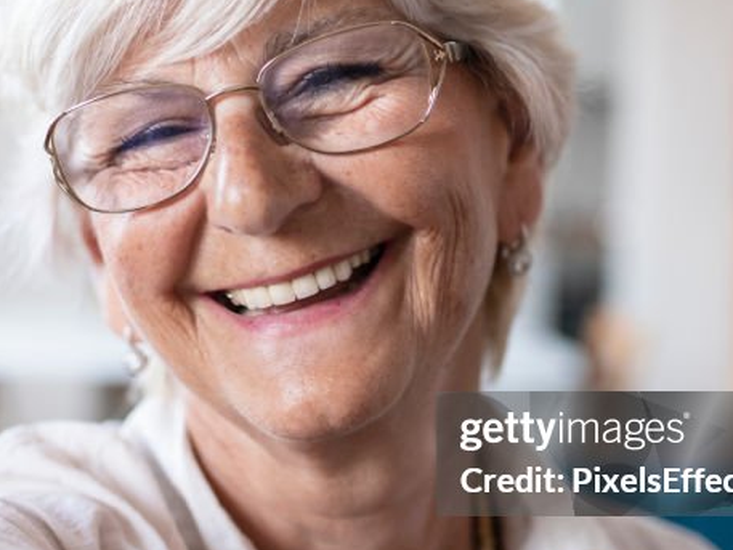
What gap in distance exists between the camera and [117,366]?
232cm

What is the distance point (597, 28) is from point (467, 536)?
5.05 m

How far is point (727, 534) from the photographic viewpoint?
0.89m

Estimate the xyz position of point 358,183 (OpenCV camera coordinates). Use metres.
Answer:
(0.00, -0.04, 0.51)

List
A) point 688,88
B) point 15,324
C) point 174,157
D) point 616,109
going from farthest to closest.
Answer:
point 616,109, point 688,88, point 15,324, point 174,157

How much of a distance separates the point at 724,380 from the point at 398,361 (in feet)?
11.2

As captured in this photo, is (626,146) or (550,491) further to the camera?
(626,146)

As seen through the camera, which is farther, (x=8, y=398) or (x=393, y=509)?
(x=8, y=398)

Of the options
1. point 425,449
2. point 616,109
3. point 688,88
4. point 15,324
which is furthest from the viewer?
point 616,109

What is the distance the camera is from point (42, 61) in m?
0.53

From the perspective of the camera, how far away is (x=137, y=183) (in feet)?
1.65

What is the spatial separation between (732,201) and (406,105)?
11.4 feet

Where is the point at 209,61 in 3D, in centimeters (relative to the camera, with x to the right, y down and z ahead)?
(-6, -8, 49)

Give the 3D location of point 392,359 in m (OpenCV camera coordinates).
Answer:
(0.01, 0.04, 0.53)

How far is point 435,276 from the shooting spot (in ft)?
1.79

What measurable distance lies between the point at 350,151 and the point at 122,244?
10cm

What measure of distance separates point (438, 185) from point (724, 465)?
0.52ft

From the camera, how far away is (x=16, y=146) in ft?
2.12

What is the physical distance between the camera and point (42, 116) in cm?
56

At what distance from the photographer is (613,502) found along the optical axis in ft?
1.77

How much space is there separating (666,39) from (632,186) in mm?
497

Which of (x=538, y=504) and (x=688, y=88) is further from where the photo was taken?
(x=688, y=88)

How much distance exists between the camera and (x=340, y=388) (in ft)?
1.70
